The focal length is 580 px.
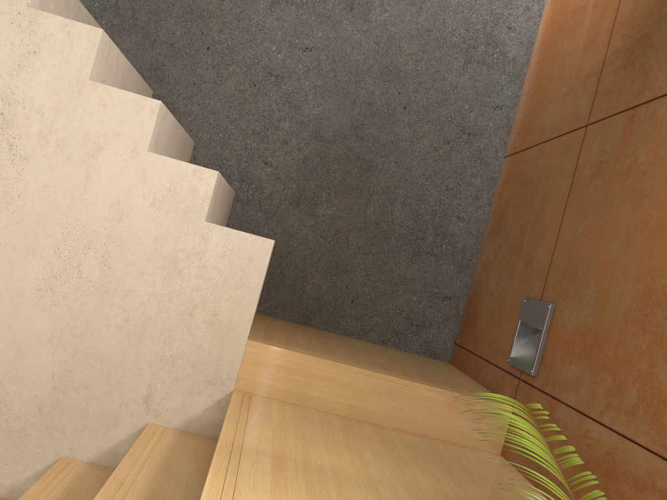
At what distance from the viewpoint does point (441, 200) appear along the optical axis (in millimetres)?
2902

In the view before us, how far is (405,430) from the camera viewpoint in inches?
81.7

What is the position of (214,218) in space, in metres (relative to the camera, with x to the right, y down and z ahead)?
(-0.47, -0.12, 2.26)

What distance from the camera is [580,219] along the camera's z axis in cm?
201

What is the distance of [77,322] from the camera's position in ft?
6.45

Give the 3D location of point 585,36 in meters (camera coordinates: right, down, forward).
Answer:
(1.03, -0.88, 2.37)

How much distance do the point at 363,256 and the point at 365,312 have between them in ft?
0.91

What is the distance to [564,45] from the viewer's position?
255 cm

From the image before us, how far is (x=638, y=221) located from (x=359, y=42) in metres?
1.69

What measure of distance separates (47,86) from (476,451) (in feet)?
6.42

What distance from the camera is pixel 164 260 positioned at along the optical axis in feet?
6.53

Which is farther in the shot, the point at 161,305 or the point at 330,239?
the point at 330,239

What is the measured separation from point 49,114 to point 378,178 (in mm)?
1501

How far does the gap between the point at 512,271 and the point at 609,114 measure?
739 millimetres

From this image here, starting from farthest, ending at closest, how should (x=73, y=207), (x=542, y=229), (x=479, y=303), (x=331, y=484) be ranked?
(x=479, y=303) > (x=542, y=229) > (x=73, y=207) > (x=331, y=484)

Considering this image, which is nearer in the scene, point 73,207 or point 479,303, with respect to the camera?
point 73,207

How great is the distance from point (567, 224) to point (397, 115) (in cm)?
111

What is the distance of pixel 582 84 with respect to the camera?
7.45ft

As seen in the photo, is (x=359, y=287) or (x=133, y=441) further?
(x=359, y=287)

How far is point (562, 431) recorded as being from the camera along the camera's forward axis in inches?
69.5

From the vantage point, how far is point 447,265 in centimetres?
291

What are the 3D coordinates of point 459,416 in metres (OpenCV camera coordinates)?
(0.46, 0.60, 2.10)

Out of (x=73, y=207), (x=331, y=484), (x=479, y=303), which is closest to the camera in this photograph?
(x=331, y=484)
